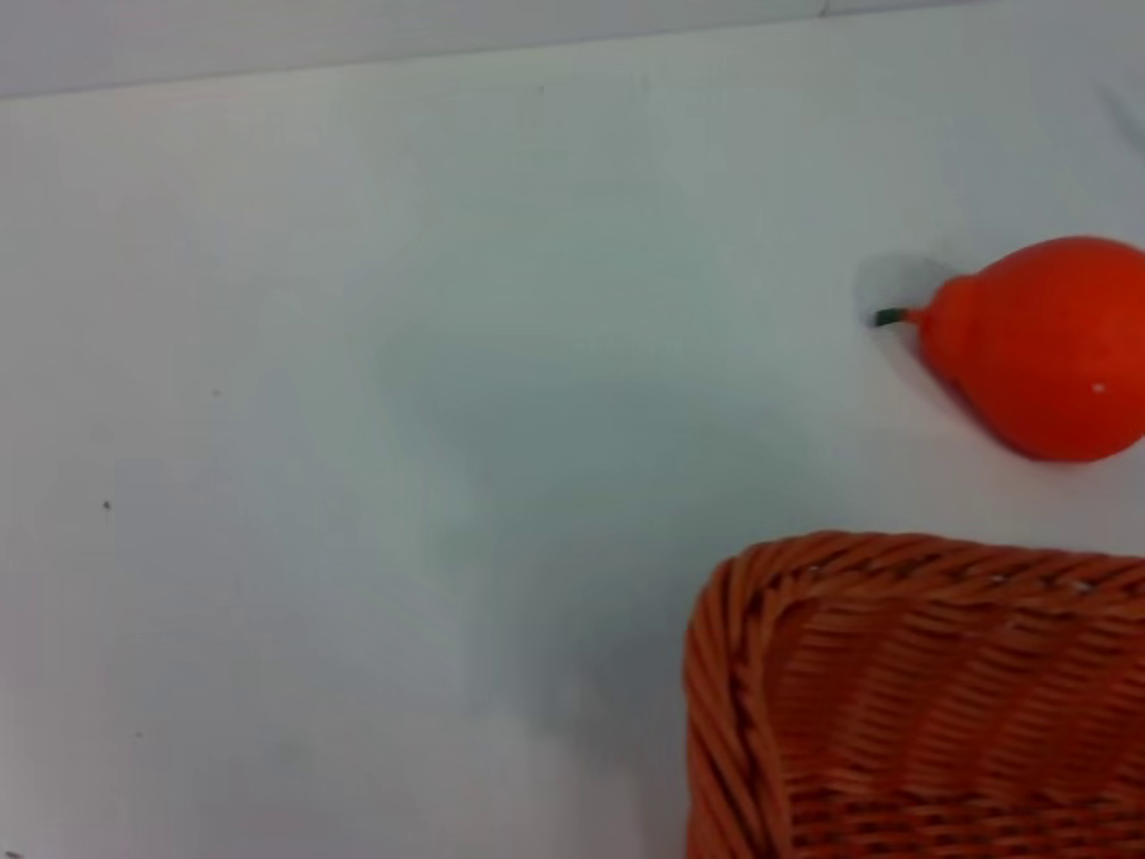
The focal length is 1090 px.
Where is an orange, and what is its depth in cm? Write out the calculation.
Pixel: (1047, 346)
Edges: (1009, 255), (1009, 446)
Size in the image = 446 - 255 = 191 px
True size ≈ 6.8 cm
Depth = focal length * true size / size in the image = 1090 * 6.8 / 191 = 38.8 cm
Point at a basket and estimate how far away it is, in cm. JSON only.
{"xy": [913, 698], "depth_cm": 27.3}
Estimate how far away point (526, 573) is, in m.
0.30
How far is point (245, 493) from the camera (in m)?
0.29
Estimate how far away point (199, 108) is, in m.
0.37
